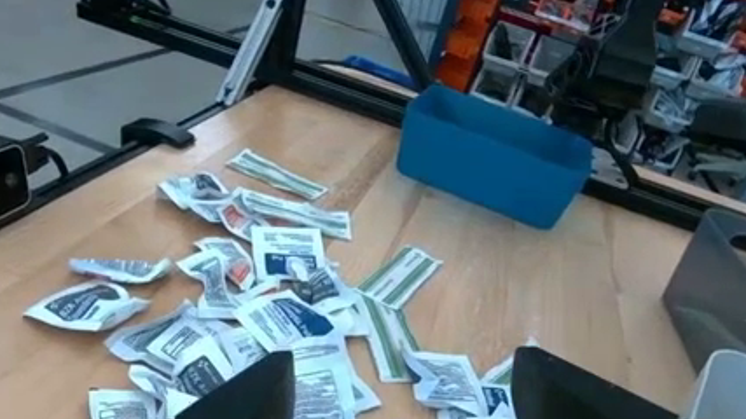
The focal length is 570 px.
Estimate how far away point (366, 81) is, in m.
0.744
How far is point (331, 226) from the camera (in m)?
0.458
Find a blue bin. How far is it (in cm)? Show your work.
Pixel: (481, 151)
Opposite edges: (404, 121), (579, 190)
Size in pixels = √((579 − 404)² + (190 − 121)²) = 188 px
True size ≈ 17.7 cm
Distance = focal length × true size ÷ size in pixels = 570 × 17.7 ÷ 188 = 53.7 cm
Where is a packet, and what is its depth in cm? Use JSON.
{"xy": [89, 306], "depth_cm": 31.6}
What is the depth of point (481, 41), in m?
2.354
